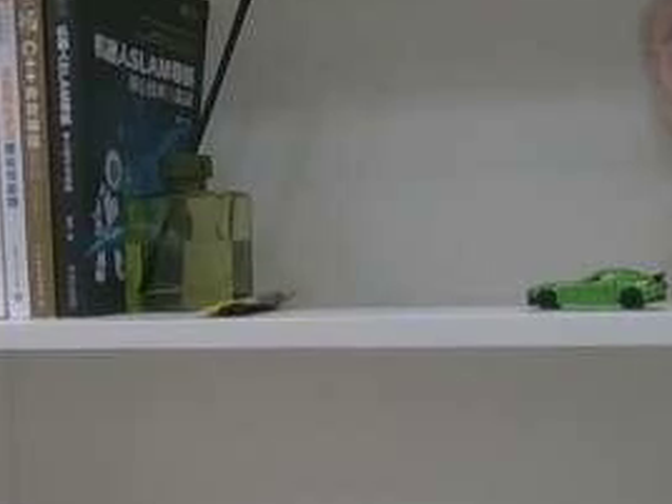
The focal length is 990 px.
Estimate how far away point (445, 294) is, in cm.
80.9
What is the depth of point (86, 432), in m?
0.924
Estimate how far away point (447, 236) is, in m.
0.803
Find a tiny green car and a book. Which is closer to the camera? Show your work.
Tiny green car: pixel (610, 287), depth ~ 59.7 cm
Book: pixel (126, 31), depth ~ 73.3 cm
Compare the depths: 59.7 < 73.3
Closer to the camera: tiny green car
